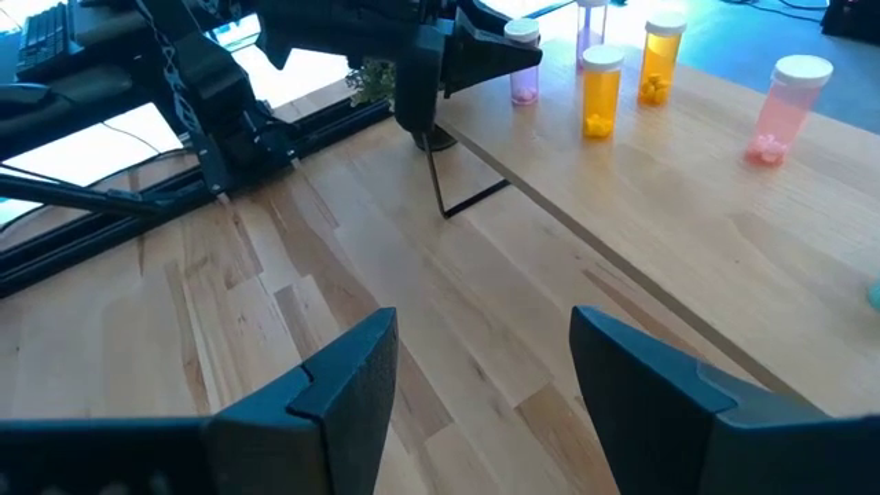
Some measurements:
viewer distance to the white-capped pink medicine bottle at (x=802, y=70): 24.2 centimetres
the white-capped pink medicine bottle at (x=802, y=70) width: 2.5 centimetres
